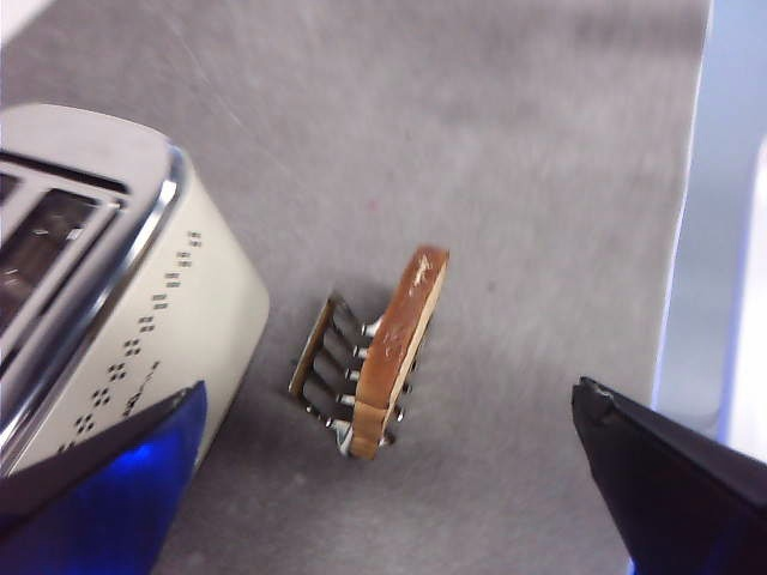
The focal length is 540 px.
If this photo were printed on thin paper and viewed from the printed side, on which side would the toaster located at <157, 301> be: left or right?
left
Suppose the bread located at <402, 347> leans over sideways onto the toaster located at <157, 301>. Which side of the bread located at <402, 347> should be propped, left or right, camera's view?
left
